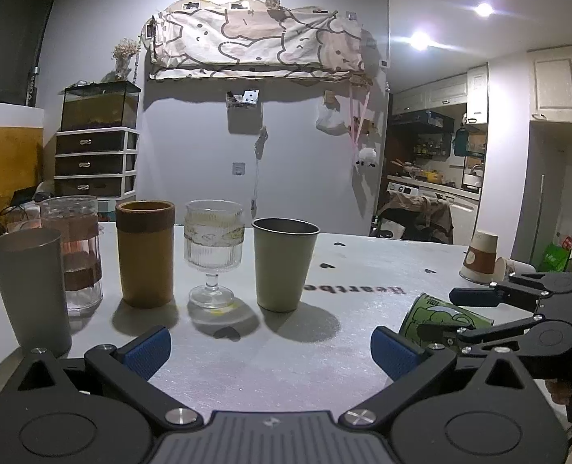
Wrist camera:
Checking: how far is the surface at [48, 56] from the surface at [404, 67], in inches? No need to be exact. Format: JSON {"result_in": 108}
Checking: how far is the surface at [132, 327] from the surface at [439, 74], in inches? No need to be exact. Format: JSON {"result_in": 118}
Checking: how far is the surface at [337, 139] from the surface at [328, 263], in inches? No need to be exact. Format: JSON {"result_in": 36}
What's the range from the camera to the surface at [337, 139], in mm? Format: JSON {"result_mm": 1343}
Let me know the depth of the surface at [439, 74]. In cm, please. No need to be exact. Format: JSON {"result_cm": 227}
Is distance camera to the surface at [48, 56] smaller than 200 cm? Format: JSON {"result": true}
